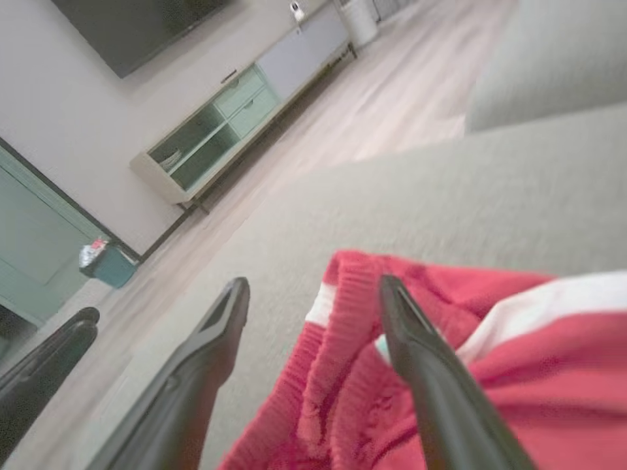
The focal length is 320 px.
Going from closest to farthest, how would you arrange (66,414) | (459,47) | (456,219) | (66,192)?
(456,219) → (66,414) → (459,47) → (66,192)

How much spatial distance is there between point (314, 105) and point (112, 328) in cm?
199.4

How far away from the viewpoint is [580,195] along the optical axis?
17.2 centimetres

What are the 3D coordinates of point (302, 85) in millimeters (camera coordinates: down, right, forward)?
(-1121, -87, 2502)

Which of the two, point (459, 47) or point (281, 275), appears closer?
point (281, 275)

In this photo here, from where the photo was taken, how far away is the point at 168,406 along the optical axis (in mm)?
60

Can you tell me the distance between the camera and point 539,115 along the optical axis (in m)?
0.38

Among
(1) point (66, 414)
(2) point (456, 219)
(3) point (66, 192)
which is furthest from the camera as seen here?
(3) point (66, 192)

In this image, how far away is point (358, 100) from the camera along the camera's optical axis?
6.353 feet

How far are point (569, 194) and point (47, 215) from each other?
2.71 metres

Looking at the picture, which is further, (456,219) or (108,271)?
(108,271)

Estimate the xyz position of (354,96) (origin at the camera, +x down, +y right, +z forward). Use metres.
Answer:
(-0.845, 0.250, 2.048)

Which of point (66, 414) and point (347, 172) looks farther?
point (66, 414)

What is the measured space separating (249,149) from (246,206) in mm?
1101

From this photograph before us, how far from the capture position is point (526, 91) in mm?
383

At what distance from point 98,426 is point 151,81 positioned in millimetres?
2329

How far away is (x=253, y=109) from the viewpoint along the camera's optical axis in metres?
2.24

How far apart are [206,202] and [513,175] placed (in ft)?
7.55

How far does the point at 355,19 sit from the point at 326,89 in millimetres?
797

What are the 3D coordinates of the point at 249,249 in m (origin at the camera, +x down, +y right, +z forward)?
(0.018, -0.077, 0.389)

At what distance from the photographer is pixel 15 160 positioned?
1.83 meters

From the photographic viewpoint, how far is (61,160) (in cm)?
185.4

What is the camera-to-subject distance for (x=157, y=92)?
2159mm
